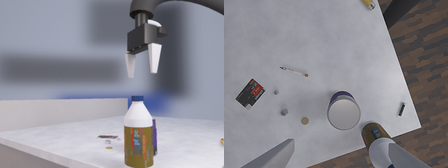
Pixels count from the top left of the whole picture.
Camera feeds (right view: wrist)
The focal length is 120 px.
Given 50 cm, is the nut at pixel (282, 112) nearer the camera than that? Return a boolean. true
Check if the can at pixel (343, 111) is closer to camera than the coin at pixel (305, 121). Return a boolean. true
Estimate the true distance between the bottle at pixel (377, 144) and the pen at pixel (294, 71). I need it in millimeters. 284 mm
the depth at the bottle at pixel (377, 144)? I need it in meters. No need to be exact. 0.26 m
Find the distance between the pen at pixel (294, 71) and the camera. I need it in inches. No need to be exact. 14 in
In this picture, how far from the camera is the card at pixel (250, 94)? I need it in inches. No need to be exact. 15 in
